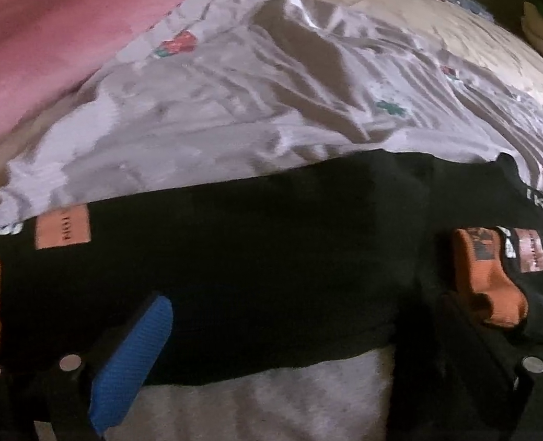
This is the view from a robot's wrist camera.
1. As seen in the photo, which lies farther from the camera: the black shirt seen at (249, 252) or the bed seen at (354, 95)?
the bed
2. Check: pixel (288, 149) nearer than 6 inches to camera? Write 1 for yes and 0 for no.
0
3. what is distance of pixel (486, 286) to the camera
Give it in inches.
roughly 8.0 inches
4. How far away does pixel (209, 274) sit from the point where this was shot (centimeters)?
roughly 19.1 centimeters
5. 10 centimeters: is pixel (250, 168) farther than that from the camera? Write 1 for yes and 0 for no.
1
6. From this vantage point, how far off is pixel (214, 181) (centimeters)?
roughly 24.2 centimeters
